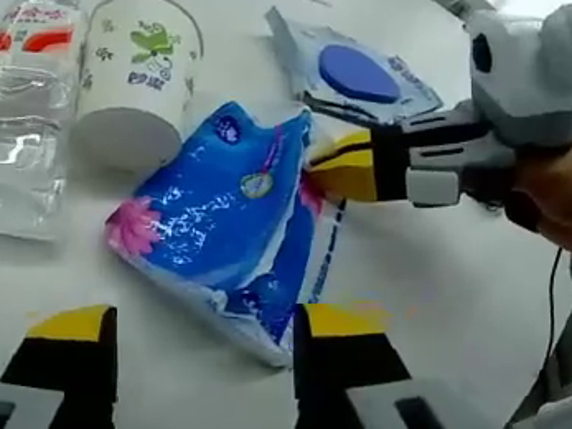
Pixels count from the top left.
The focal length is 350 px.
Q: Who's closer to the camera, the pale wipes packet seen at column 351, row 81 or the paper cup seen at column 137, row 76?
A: The paper cup is nearer.
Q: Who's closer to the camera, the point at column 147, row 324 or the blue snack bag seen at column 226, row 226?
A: The point at column 147, row 324 is nearer.
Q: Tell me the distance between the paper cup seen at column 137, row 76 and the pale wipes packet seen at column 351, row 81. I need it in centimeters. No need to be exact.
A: 24 centimeters
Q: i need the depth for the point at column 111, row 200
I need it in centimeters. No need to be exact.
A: I'd say 16 centimeters.
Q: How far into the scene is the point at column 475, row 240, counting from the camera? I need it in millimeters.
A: Around 323 millimeters.
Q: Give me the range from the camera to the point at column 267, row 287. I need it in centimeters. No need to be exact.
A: 17 centimeters, roughly.
